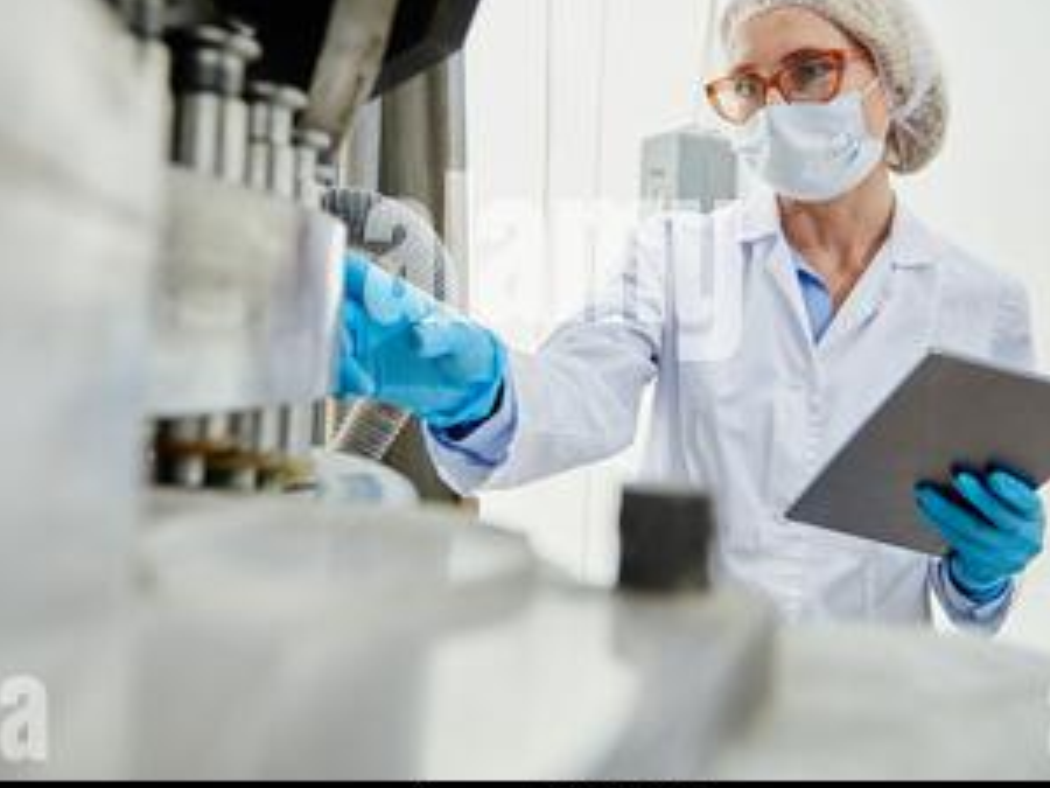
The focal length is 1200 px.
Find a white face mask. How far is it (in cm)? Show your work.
Location: (810, 145)
Opposite edges: (736, 152), (883, 145)
Size in pixels = sqrt((883 - 736)^2 + (152 - 145)^2) = 147 px
True size: about 13.3 cm
Depth = focal length * true size / size in pixels = 1200 * 13.3 / 147 = 108.6 cm
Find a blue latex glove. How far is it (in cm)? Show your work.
Location: (414, 351)
Opposite edges: (344, 299), (491, 408)
Size in pixels = sqrt((491 - 344)^2 + (408 - 299)^2) = 183 px
True size: about 14.0 cm
Depth = focal length * true size / size in pixels = 1200 * 14.0 / 183 = 91.8 cm
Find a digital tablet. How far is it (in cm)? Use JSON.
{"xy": [946, 439], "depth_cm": 80.9}
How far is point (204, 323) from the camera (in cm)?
43.8
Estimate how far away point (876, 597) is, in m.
1.03
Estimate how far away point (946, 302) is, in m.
1.10
